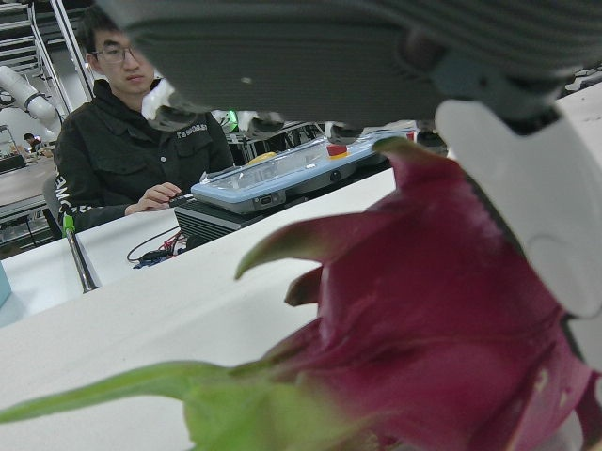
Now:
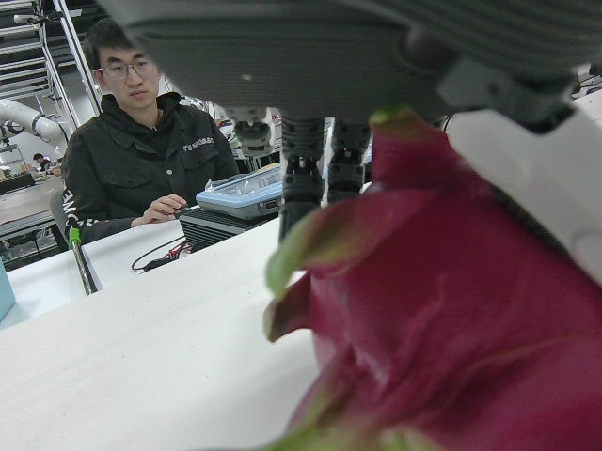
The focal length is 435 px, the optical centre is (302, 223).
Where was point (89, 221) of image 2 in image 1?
[83, 207]
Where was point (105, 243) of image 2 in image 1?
[100, 232]
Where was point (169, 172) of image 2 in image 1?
[163, 159]
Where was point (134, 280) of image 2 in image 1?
[131, 278]
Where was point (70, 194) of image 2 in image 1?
[62, 181]
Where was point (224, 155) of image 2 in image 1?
[218, 142]
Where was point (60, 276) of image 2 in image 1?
[55, 266]
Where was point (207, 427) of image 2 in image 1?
hidden
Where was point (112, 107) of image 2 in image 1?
[105, 93]
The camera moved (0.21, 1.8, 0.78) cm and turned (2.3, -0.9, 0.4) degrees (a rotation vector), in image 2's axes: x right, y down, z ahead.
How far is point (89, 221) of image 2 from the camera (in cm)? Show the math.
Match in image 1: (83, 207)
Lens distortion: small
With the camera's turn undone = (83, 207) rotated by (-2.3, 0.9, -0.4) degrees = (92, 226)
Parallax in y = 226 − 221 = 5 px, too small to triangulate
Estimated depth ≈ 124.3 cm
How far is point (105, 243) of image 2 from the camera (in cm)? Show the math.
Match in image 1: (100, 232)
Lens distortion: small
With the camera's turn undone = (100, 232) rotated by (-2.3, 0.9, -0.4) degrees = (108, 251)
Parallax in y = 251 − 243 = 8 px, too small to triangulate
Estimated depth ≈ 105.1 cm
